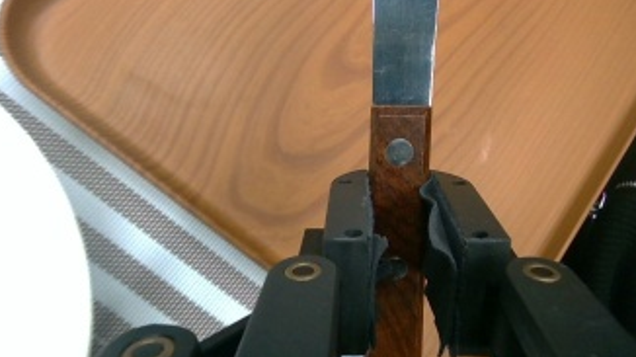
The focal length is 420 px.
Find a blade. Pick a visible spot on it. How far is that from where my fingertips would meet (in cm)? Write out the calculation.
Where the fingertips would meet: pixel (407, 248), depth ≈ 11.2 cm
Blade: pixel (406, 90), depth ≈ 10.3 cm
Forward = object depth - fingertip depth = 10.3 - 11.2 = -0.9 cm
Right of the fingertips ≈ -0.1 cm
Down from the fingertips ≈ -3.9 cm
Straight-line distance = sqrt(forward^2 + right^2 + down^2) = sqrt((-0.9)^2 + (-0.1)^2 + (-3.9)^2) = 4.0 cm
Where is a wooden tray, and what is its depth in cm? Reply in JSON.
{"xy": [211, 80], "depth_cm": 19.4}
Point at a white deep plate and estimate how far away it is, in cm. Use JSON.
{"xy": [22, 279], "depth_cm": 14.7}
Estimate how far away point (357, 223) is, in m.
0.09
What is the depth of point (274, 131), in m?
0.20
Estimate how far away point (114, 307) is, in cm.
17.7
